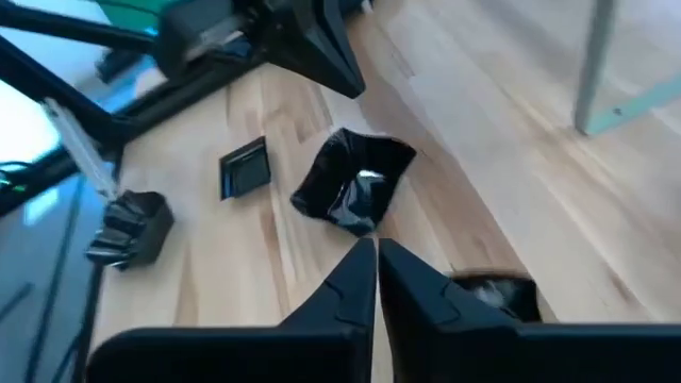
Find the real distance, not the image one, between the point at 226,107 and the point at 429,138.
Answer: 11.5 in
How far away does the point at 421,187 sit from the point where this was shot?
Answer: 11.5 in
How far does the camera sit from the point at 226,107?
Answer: 18.4 in
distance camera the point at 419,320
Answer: 2.5 in
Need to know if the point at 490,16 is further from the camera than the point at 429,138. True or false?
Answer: true
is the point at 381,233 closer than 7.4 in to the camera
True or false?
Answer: false
